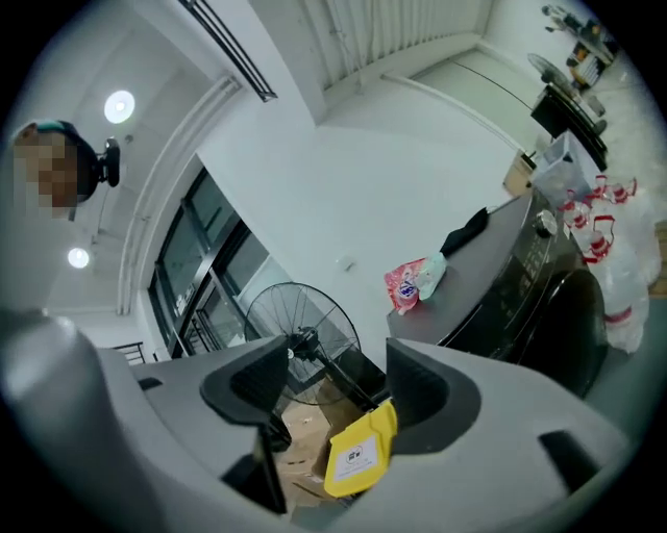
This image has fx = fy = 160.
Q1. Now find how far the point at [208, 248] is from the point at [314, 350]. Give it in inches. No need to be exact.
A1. 93 in

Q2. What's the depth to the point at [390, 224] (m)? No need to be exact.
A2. 1.06 m

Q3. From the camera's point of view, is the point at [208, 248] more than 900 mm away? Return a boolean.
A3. True

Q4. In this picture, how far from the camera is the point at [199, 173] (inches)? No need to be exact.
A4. 95 in

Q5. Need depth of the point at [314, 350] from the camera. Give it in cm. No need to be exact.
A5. 87 cm

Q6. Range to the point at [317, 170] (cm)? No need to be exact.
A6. 125 cm

